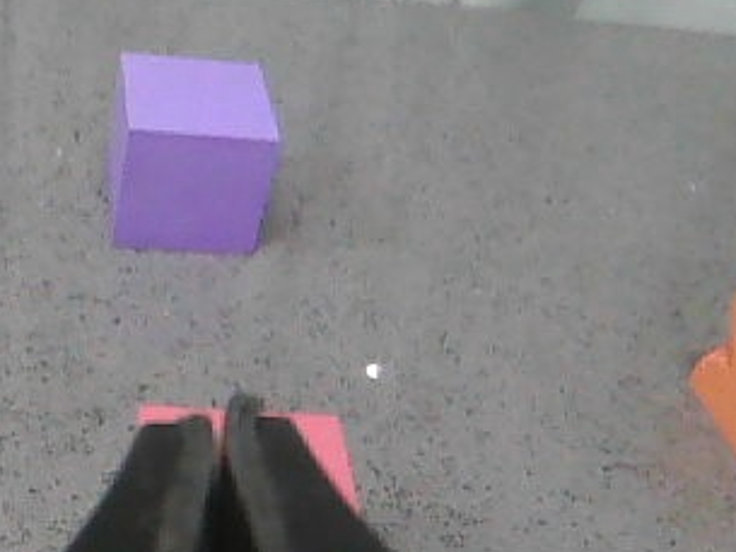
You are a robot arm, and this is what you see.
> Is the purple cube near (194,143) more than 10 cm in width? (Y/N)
N
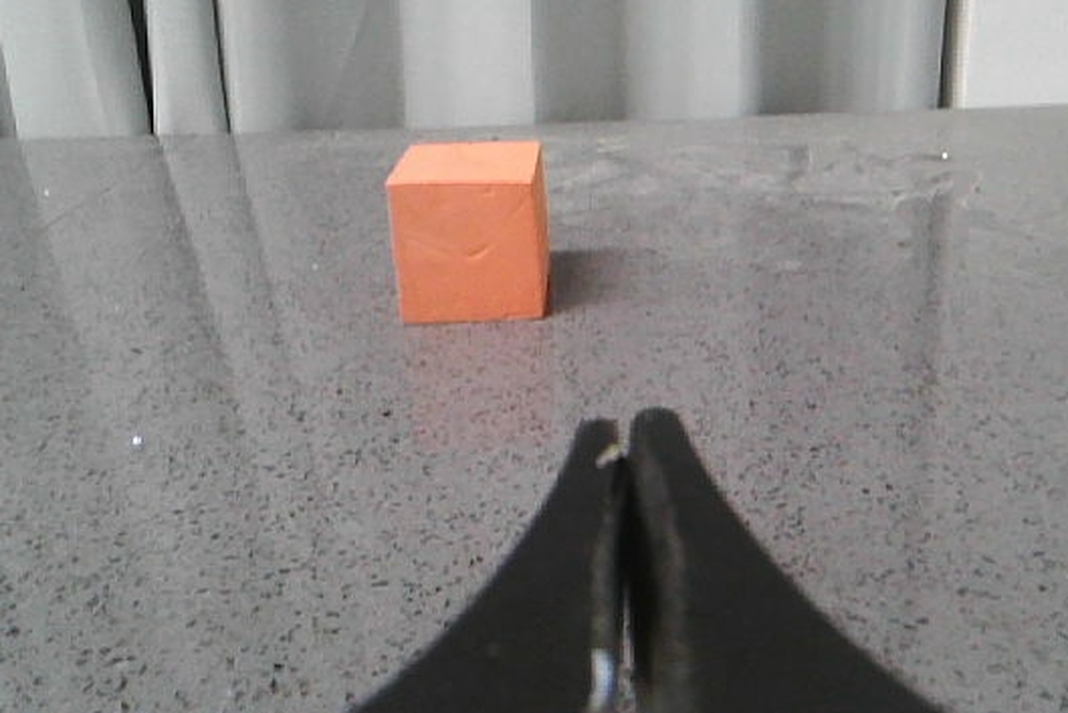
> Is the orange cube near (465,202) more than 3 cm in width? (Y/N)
Y
